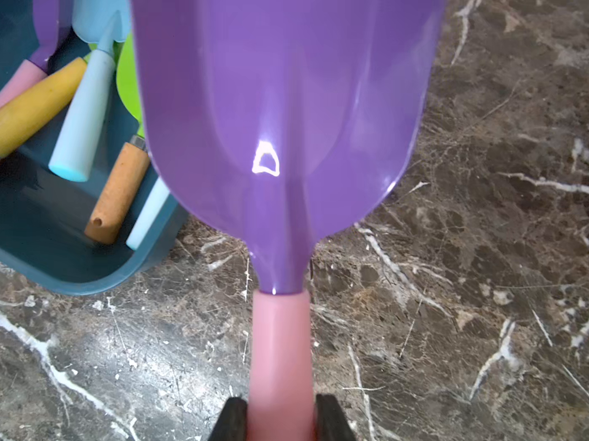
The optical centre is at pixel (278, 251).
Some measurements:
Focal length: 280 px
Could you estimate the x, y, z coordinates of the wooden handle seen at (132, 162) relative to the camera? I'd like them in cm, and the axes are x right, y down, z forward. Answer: (-12.2, -6.7, 23.2)
